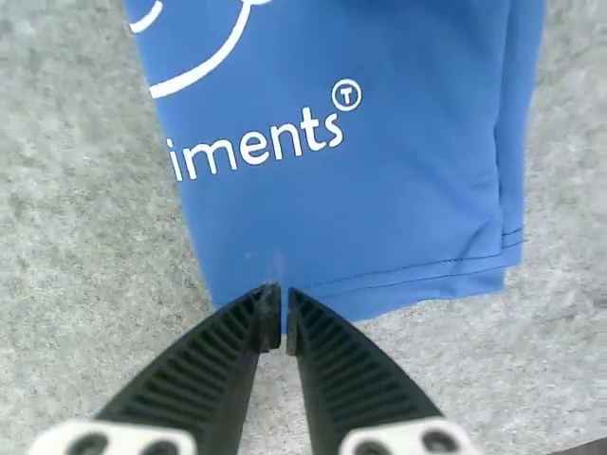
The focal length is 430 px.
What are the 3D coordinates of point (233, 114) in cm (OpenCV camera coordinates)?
(-3.3, -4.7, 17.7)

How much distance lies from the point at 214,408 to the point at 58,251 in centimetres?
17.6

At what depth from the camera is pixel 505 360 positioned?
248mm

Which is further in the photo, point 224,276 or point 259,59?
point 224,276

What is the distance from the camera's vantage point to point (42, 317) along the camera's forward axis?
23.5 centimetres

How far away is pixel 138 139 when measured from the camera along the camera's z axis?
199 millimetres

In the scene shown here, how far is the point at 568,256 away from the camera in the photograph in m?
0.224

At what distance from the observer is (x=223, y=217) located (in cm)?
18.9

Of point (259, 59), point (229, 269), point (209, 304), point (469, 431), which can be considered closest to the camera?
point (259, 59)

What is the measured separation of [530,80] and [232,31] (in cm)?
11.7

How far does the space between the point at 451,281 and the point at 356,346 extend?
10.3 cm

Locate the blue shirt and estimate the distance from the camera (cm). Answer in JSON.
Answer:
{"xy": [360, 142], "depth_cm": 18.2}

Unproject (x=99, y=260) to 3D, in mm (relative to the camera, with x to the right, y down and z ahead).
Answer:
(-111, 17, 222)

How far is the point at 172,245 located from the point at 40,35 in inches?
4.25

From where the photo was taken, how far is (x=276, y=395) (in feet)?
0.838

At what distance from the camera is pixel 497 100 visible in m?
0.169

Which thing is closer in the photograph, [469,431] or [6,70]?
[6,70]

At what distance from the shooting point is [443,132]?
176 millimetres
